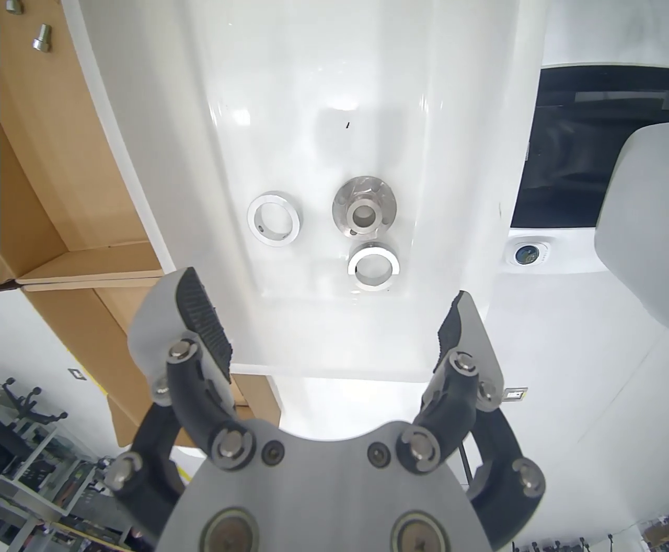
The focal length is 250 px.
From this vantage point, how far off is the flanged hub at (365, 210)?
208 millimeters.
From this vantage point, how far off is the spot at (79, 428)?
2417 millimeters.
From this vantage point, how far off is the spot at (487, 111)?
177 millimeters.
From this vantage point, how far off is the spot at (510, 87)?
167 millimeters.
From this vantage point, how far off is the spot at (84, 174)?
238 millimeters.
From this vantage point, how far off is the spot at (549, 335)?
1133 millimeters.
